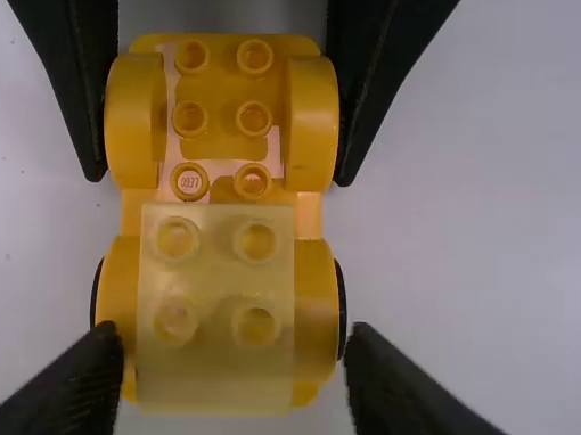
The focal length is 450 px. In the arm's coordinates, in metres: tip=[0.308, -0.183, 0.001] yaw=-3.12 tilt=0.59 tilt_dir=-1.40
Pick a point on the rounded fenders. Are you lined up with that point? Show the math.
Rounded fenders: at (134, 124)
Spot straight below the gripper: (231, 346)
Gap right in the image ≈ -0.022 m
Gap up in the image ≈ 0.048 m
Image right, in the arm's axes = (cos(yaw), sin(yaw)) = (cos(-3.12), sin(-3.12)) = (-1.000, -0.022)
Image up, in the arm's axes = (-sin(yaw), cos(yaw)) = (0.022, -1.000)
Move = gap right × image right + gap up × image up = -0.022 × (-1.000, -0.022) + 0.048 × (0.022, -1.000) = (0.023, -0.048) m
Target = tip + move = (0.308, -0.183) + (0.023, -0.048) = (0.331, -0.231) m
Length of the move = √(0.023² + (-0.048)²) = 0.053 m
Lined up (within 0.02 m)? 0.053 ≥ 0.02, so no
